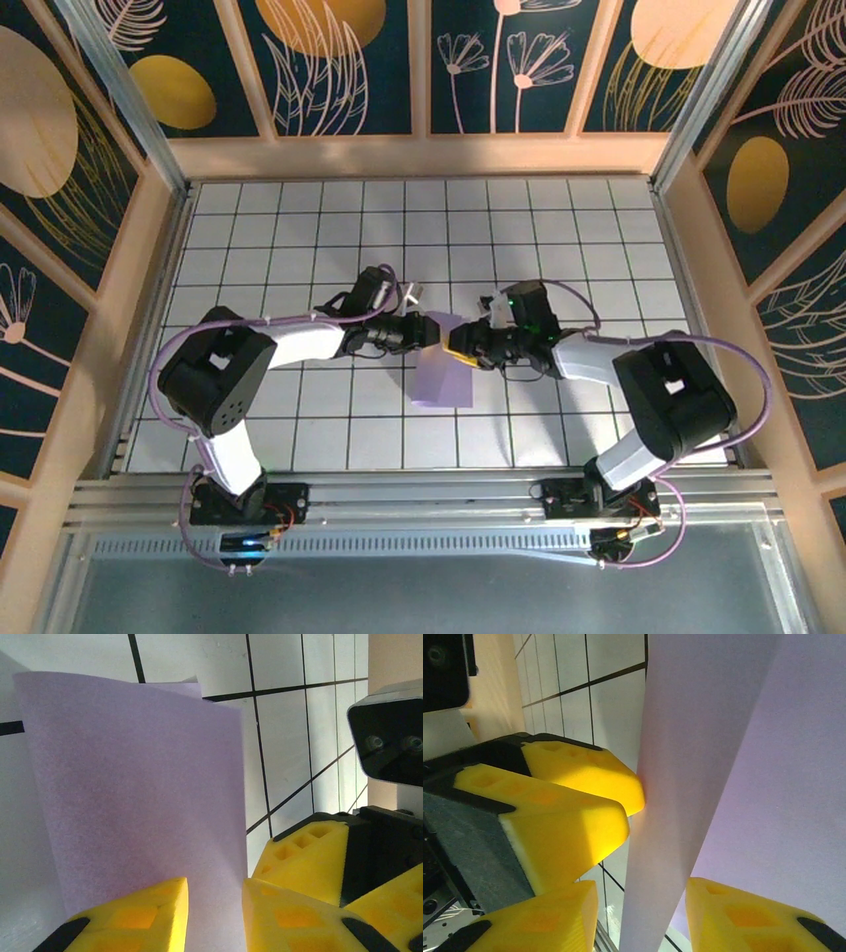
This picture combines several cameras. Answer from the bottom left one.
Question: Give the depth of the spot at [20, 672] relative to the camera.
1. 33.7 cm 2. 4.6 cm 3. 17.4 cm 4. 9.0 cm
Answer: 4

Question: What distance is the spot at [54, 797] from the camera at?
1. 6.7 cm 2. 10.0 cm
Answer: 2

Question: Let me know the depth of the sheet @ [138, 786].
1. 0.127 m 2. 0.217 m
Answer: 1

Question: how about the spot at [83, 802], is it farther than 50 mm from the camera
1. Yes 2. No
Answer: 1

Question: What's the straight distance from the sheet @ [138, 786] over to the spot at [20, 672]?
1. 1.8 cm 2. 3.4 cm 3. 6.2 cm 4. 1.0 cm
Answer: 3

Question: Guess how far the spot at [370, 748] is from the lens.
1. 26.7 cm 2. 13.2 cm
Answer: 2

